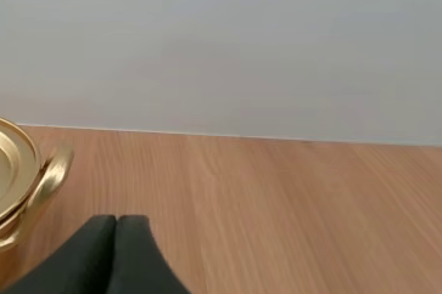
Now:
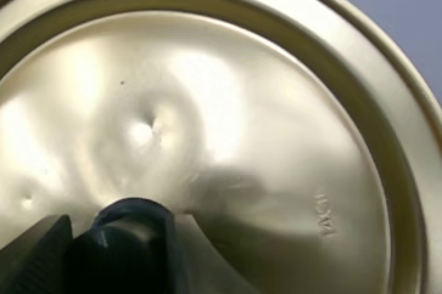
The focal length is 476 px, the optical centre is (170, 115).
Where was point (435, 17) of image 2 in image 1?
out of view
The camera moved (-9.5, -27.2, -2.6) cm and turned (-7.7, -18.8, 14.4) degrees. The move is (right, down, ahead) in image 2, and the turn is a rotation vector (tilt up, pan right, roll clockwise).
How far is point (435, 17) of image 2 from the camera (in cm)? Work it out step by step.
In image 1: out of view, so can't triangulate
Depth by eye ≈ 32.6 cm
